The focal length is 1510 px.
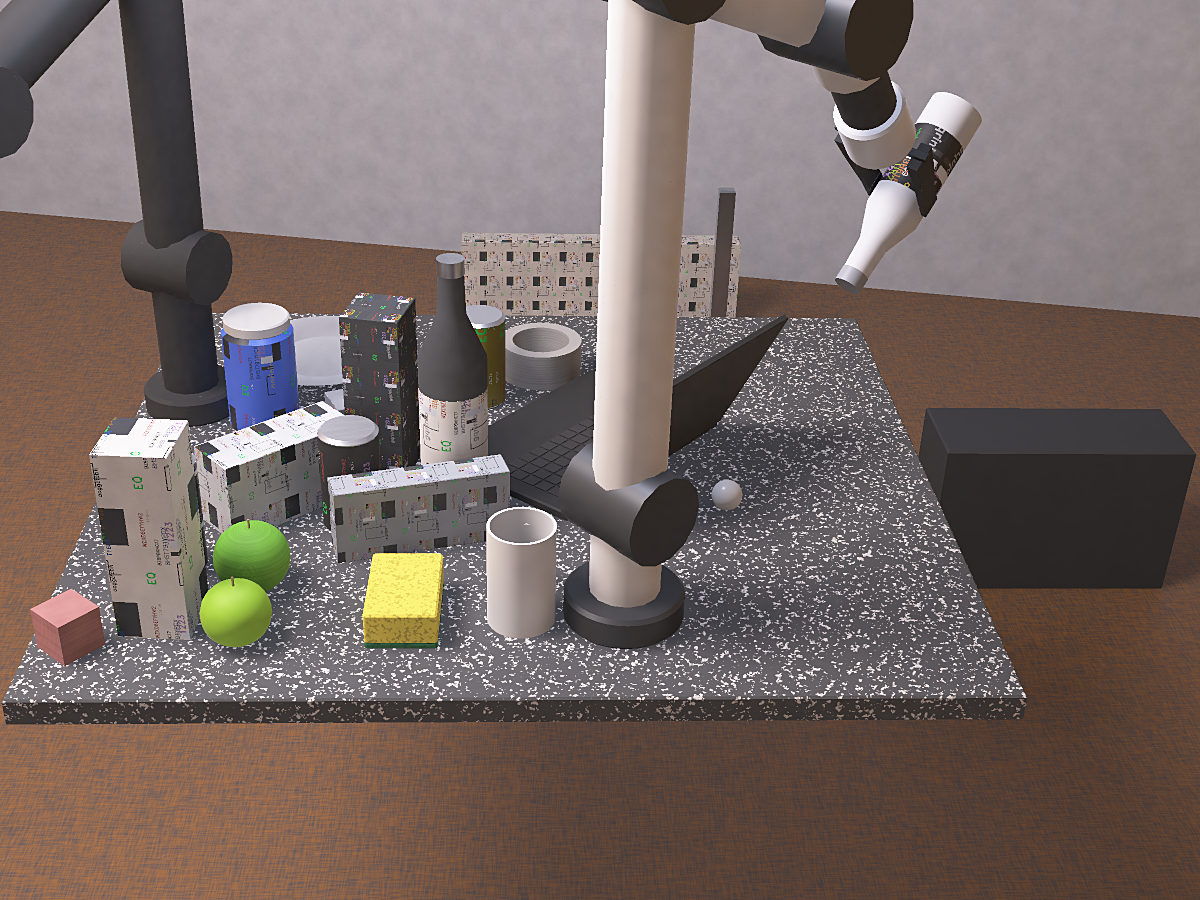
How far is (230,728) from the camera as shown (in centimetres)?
259.0

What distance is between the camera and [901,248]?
425.5 centimetres

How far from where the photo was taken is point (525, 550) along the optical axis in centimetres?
146.6

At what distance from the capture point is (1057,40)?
12.847 ft

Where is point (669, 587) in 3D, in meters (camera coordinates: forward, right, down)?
(1.542, 0.071, 0.140)

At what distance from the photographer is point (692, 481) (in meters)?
1.796

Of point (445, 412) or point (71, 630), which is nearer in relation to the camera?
point (71, 630)

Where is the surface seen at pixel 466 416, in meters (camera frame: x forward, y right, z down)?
(1.647, -0.146, -0.037)

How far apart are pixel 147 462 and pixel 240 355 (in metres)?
0.417

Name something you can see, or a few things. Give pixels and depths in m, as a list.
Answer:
- sponge (403,601): 1.498 m

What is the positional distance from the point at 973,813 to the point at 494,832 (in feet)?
2.557

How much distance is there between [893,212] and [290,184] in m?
3.165

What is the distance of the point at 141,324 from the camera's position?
3.975m

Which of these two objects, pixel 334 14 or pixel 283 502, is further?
pixel 334 14

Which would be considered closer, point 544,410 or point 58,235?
point 544,410

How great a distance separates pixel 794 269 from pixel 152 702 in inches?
124.73

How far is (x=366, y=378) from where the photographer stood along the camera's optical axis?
1.707 m

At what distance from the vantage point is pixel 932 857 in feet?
7.788
